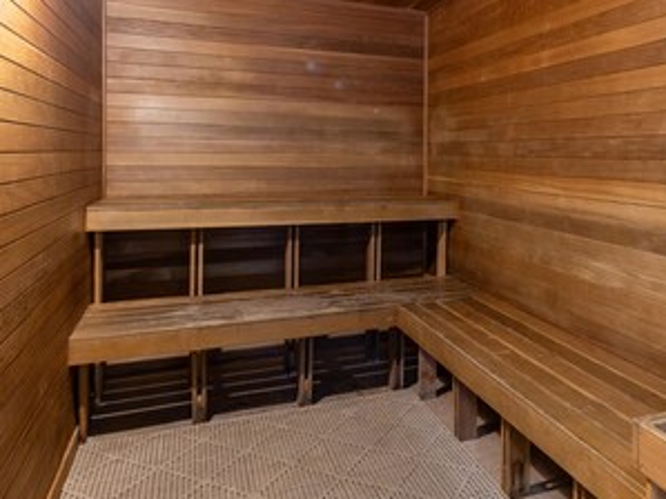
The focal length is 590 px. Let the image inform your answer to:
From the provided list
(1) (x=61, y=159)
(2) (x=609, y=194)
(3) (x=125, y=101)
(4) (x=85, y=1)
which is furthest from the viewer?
(3) (x=125, y=101)

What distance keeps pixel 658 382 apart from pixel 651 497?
1.00 m

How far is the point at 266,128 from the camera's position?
420 centimetres

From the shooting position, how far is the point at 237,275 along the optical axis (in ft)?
13.9

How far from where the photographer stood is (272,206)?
364 centimetres

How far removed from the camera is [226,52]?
4.06 meters

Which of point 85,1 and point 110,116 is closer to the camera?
point 85,1

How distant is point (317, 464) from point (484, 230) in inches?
62.5

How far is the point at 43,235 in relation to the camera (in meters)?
2.58

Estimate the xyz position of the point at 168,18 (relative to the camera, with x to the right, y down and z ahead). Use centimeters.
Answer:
(-105, -153, 396)

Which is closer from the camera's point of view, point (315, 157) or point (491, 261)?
point (491, 261)

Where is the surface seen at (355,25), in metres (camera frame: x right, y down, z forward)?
(0.18, -1.66, 4.18)

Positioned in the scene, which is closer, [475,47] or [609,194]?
[609,194]

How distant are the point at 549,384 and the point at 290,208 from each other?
75.9 inches

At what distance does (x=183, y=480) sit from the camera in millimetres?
3025

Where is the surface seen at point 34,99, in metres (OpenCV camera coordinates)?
(-1.08, -0.58, 2.38)

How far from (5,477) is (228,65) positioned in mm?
2733

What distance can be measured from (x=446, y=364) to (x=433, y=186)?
176 centimetres

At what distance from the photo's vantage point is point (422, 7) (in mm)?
4159

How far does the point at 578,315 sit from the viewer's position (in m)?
2.64

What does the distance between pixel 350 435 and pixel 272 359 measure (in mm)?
1223

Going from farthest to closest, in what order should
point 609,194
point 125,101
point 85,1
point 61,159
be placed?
point 125,101 → point 85,1 → point 61,159 → point 609,194

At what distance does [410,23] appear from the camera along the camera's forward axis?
425 centimetres
